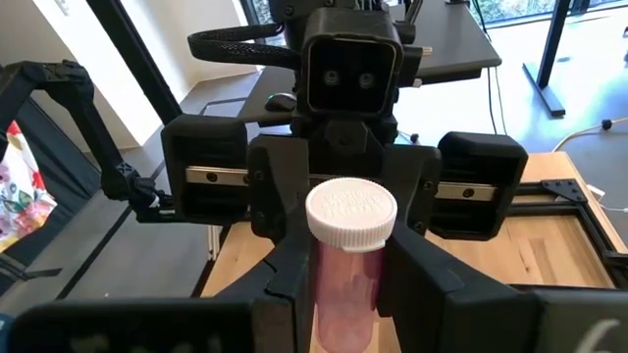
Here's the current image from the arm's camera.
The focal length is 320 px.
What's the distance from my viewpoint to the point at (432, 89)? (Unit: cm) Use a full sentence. The camera sees the point at (432, 89) at a depth of 267 centimetres.
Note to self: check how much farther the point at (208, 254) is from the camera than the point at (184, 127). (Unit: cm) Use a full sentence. Relative to the camera, the point at (208, 254) is deeper than the point at (184, 127) by 55 centimetres.
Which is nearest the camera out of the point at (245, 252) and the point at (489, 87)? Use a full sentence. Looking at the point at (245, 252) and the point at (489, 87), what sits nearer the lens is the point at (245, 252).
